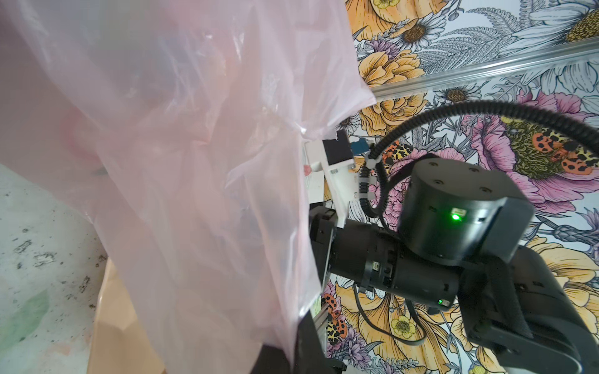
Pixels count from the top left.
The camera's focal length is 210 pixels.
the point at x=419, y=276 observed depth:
17.4 centimeters
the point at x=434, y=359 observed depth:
62.2 centimeters
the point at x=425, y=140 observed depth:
71.4 centimeters
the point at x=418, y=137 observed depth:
72.5 centimeters
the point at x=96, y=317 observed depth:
18.0 centimeters
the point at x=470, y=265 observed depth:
15.4 centimeters
